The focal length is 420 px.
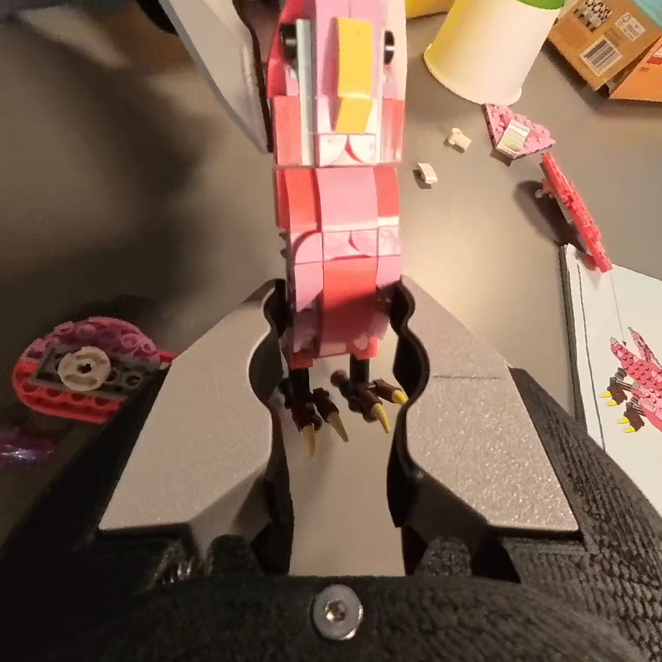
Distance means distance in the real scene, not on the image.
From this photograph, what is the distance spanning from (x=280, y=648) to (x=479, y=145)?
1.080 ft

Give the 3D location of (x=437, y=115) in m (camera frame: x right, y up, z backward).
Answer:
(0.081, 0.163, -0.310)

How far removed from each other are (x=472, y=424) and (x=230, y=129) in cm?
23.6

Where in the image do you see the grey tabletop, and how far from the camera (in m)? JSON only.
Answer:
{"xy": [1, 196], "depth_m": 0.194}

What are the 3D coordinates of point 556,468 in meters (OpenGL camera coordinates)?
(0.039, -0.023, -0.071)

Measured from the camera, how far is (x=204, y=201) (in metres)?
0.220

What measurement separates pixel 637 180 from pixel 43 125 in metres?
0.413

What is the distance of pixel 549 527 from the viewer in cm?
6.3

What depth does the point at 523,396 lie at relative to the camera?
0.280 ft

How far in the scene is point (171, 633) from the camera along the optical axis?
0.050 metres

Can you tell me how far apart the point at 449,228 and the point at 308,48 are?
0.564 feet

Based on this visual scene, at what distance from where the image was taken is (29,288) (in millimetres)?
177

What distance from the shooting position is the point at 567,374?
220 millimetres

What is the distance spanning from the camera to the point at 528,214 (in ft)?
0.909

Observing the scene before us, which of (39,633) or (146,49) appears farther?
(146,49)

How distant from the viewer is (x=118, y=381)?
0.155m
